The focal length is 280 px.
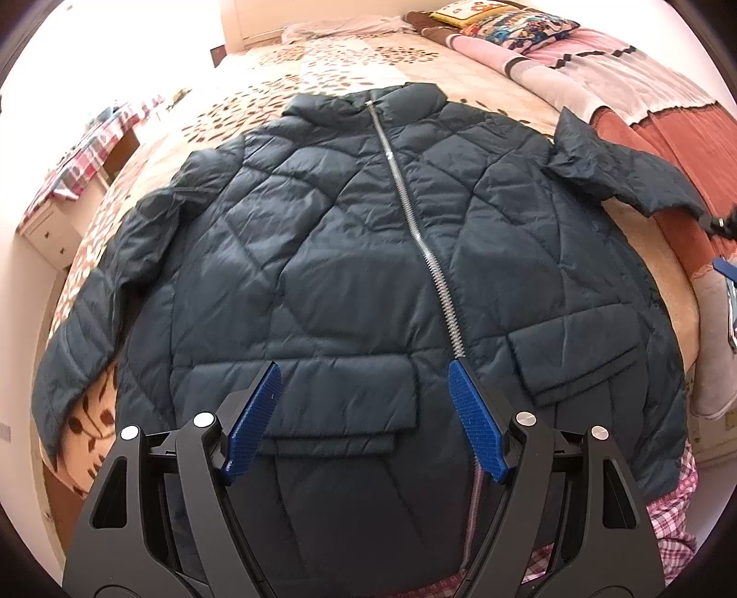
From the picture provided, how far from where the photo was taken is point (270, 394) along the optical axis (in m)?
0.100

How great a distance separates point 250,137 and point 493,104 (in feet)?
1.514

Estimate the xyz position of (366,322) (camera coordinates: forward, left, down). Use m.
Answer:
(0.178, -0.001, 0.017)

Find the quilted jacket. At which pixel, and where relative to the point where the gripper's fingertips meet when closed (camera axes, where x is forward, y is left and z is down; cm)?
(369,258), offset (6.9, -0.3, -6.1)

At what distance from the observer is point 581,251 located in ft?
0.683

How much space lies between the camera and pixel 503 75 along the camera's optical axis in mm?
560

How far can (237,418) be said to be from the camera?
7.4cm

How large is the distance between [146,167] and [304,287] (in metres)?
0.511

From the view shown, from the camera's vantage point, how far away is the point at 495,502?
0.134 metres

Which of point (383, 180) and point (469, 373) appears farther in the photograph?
point (383, 180)

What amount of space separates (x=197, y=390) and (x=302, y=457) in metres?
0.080

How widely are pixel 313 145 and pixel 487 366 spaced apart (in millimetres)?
315

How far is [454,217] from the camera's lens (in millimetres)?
244

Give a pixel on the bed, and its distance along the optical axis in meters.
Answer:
(286,69), 0.622 meters

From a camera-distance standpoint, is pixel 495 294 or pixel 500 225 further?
pixel 500 225

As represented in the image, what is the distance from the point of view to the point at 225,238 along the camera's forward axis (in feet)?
0.741

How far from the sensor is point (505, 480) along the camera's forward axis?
0.181 ft

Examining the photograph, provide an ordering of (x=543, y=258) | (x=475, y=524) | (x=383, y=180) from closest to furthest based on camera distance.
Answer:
1. (x=475, y=524)
2. (x=543, y=258)
3. (x=383, y=180)

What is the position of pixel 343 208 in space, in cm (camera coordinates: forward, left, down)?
(25.5, 2.0, -8.1)
